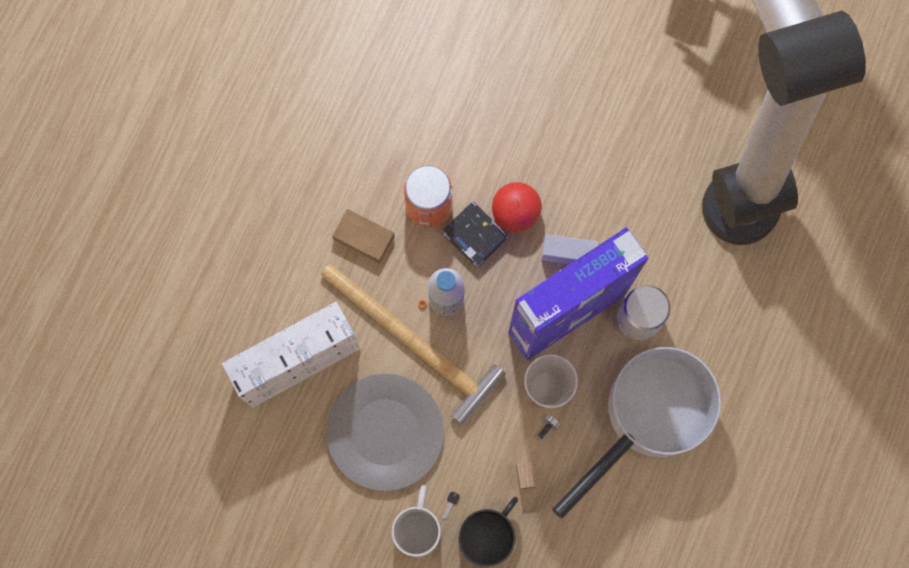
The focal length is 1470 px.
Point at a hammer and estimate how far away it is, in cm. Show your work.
Pixel: (421, 347)
Opposite edges: (325, 268), (485, 400)
Size in pixels = sqrt((485 - 325)^2 + (400 - 268)^2) = 207 px
Real size ≈ 34.1 cm
Depth = focal length * real size / size in pixels = 1470 * 34.1 / 207 = 242.2 cm
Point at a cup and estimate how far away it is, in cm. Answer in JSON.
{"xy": [550, 380], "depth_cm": 241.0}
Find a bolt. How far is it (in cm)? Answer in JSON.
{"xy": [548, 426], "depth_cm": 238.2}
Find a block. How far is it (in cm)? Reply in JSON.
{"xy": [565, 248], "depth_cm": 241.3}
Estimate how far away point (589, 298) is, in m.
2.14
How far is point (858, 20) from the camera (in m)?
2.53
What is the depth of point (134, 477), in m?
2.38
